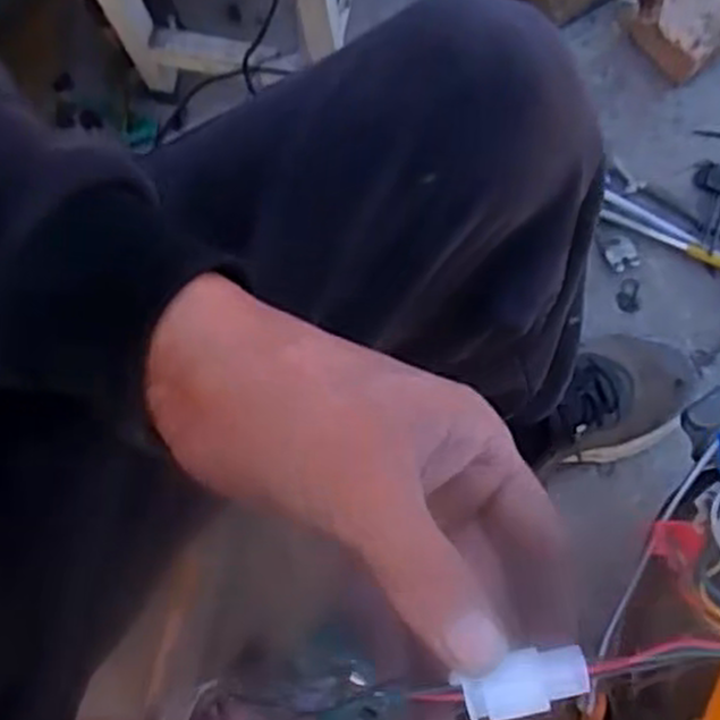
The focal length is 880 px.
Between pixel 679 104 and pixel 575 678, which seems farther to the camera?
pixel 679 104

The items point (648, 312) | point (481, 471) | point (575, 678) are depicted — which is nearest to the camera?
point (575, 678)

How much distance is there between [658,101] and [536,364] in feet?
1.63

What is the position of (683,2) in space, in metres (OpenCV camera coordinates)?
(0.316, -0.347, 0.845)

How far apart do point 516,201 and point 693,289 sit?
20.60 inches

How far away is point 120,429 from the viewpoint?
289mm

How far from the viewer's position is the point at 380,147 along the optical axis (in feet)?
1.13

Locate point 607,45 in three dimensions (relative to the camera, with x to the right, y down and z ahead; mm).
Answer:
(254, -320, 889)

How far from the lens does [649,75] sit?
0.87 m

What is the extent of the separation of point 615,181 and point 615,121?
0.07m

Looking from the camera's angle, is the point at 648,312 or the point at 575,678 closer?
the point at 575,678

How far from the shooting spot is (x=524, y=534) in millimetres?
269

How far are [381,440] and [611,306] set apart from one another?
0.63m

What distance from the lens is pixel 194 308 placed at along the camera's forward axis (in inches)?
10.30

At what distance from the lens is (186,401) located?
0.26m

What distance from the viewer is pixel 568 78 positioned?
0.35 meters

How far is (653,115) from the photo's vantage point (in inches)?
33.92

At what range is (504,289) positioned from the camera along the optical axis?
0.39 meters

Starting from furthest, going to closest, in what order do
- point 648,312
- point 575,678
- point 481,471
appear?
point 648,312 → point 481,471 → point 575,678

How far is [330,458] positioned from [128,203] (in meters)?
0.11

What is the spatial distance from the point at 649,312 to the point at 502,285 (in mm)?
474

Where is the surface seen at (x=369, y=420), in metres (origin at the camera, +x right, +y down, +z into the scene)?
(0.003, 0.017, 0.249)
